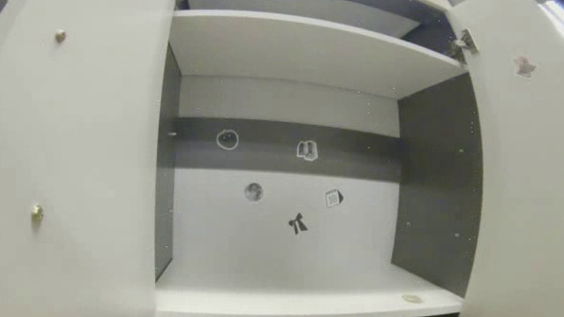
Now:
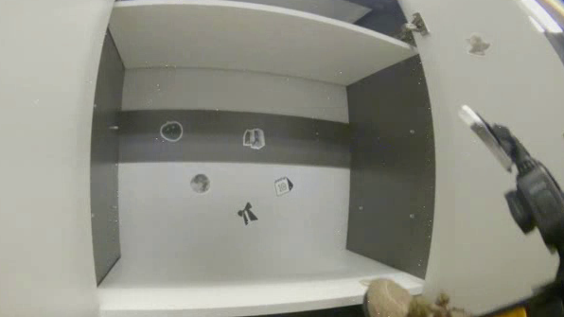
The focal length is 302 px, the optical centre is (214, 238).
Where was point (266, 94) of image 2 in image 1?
[320, 105]
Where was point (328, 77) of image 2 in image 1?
[380, 90]
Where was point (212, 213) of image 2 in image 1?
[264, 222]
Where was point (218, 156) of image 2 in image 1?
[271, 166]
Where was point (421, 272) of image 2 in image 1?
[462, 290]
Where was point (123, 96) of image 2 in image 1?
[180, 102]
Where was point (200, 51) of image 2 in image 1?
[255, 62]
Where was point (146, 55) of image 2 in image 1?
[201, 63]
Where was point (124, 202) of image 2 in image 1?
[179, 207]
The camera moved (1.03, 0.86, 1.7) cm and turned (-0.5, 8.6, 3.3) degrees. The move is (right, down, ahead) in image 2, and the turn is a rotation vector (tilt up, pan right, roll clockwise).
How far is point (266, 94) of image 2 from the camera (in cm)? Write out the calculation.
In image 1: (320, 105)
Lens distortion: too large to triangulate
Depth ≈ 52.7 cm
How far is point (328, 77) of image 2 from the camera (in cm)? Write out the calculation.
In image 1: (380, 90)
Lens distortion: too large to triangulate
Depth ≈ 51.6 cm
